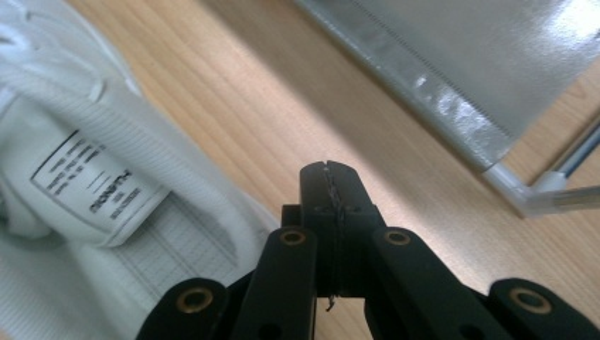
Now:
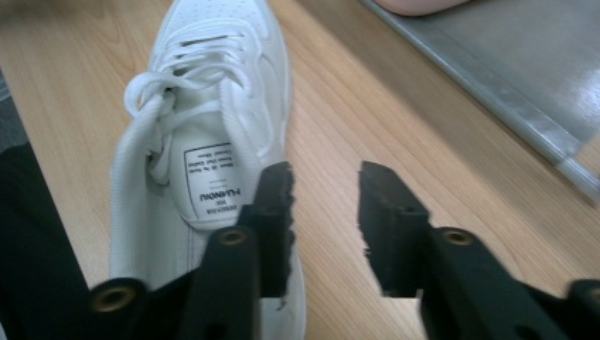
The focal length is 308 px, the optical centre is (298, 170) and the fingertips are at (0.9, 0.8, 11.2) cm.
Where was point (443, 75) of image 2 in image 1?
[354, 61]
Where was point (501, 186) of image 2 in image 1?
[420, 204]
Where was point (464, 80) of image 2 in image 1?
[377, 66]
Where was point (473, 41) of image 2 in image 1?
[388, 10]
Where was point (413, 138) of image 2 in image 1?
[318, 150]
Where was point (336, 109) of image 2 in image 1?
[221, 121]
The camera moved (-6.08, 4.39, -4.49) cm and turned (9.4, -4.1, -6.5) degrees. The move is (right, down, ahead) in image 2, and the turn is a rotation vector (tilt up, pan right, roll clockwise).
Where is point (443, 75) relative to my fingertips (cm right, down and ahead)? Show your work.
Same point in image 1: (354, 61)
Lens distortion: small
Corrected for the turn = (354, 61) rotated by (-9.4, 4.1, 6.5) degrees = (383, 122)
Shift in x = 383 - 443 = -60 px
Pixels from centre = 383 - 298 = 85 px
Depth = (focal length * move right - pixels from centre * move ahead) / shift = (308 * (-6.08) - 85 * (-4.49)) / (-60) = (-1872.64 - (-381.65)) / (-60) = -1490.99 / (-60) = 24.8 cm
Right of the camera = (x - centre x) * depth / focal length = (443 - 298) * 24.8 / 308 = 11.7 cm
Down from the camera = (y - centre y) * depth / focal length = (75 - 170) * 24.8 / 308 = -7.6 cm
Offset = (right, down, depth) - fingertips = (11.7, -7.6, 24.8) - (0.9, 0.8, 11.2) = (10.8, -8.4, 13.6) cm
Between the fingers? no
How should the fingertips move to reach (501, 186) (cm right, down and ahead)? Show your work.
Same point in image 1: (420, 204)
Lens distortion: small
Corrected for the turn = (420, 204) rotated by (-9.4, 4.1, 6.5) degrees = (443, 275)
Shift in y = 275 - 186 = 89 px
Pixels from centre = 275 - 170 = 105 px
Depth = (focal length * move down - pixels from centre * move ahead) / shift = (308 * 4.39 - 105 * (-4.49)) / 89 = (1352.12 - (-471.45)) / 89 = 1823.57 / 89 = 20.5 cm
Right of the camera: about 13.7 cm
Down from the camera: about 1.0 cm
Offset = (right, down, depth) - fingertips = (13.7, 1.0, 20.5) - (0.9, 0.8, 11.2) = (12.8, 0.2, 9.3) cm
Between the fingers? no
